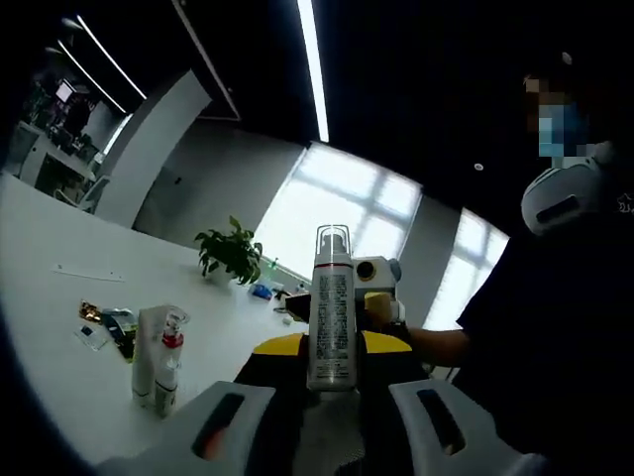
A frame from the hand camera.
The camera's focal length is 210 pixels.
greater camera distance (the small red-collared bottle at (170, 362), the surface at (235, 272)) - the surface at (235, 272)
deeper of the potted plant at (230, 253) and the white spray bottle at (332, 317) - the potted plant
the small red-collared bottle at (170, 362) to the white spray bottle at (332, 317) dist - 0.23 m
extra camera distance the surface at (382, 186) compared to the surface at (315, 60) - 1.34 m
